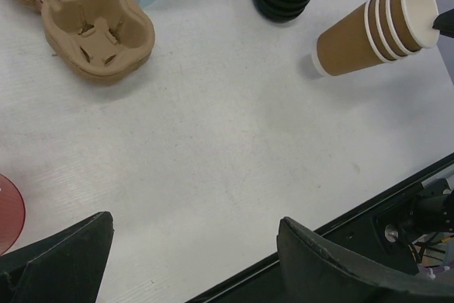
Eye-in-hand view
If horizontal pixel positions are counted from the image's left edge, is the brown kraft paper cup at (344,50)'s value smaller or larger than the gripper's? larger
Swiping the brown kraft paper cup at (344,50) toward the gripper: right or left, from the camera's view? left
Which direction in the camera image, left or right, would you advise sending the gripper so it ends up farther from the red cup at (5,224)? right
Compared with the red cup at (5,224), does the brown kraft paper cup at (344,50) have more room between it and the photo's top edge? no
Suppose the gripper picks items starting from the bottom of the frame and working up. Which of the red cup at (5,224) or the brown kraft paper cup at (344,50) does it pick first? the red cup
